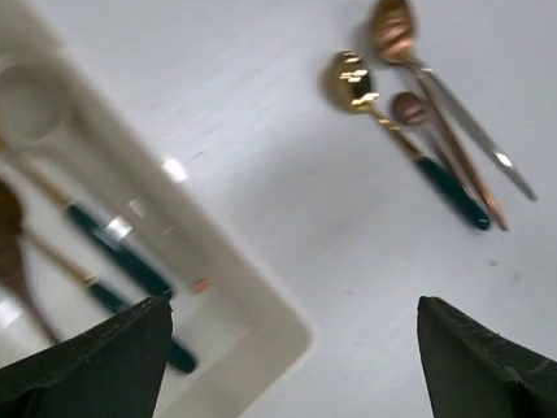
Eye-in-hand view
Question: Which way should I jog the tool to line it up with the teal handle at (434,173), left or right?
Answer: right

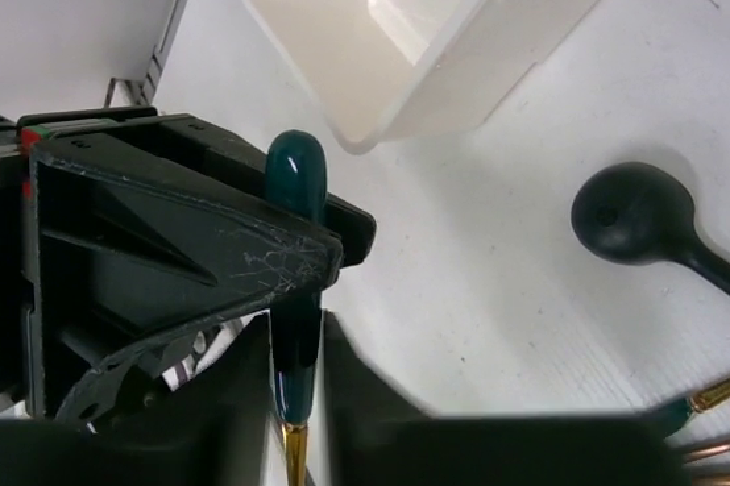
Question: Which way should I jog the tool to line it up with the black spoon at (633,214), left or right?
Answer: right

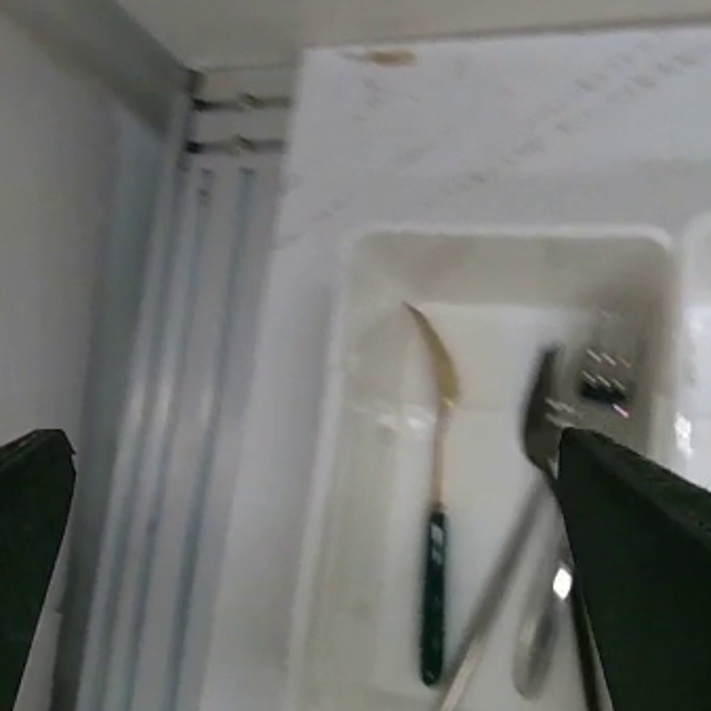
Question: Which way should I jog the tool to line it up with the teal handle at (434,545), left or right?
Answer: right

